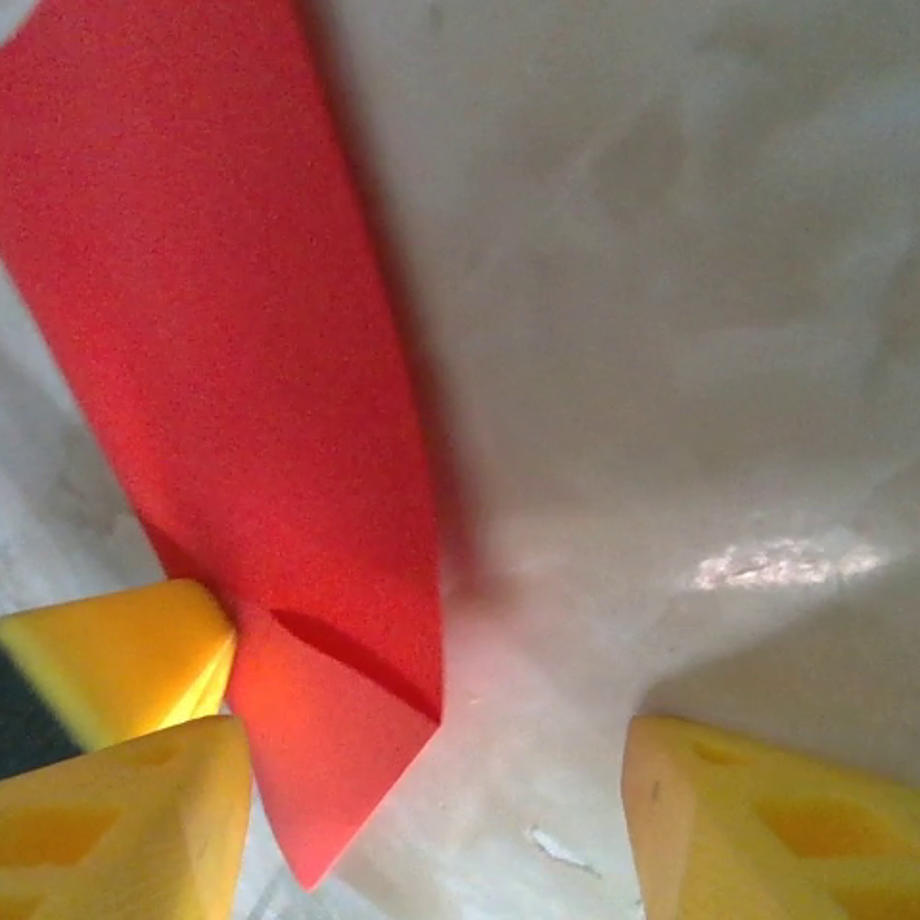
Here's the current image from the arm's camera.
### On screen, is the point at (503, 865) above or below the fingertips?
The point at (503, 865) appears below the fingertips in the photo.

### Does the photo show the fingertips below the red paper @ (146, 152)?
Yes.

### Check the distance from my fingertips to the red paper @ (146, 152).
Something like 8.8 cm.

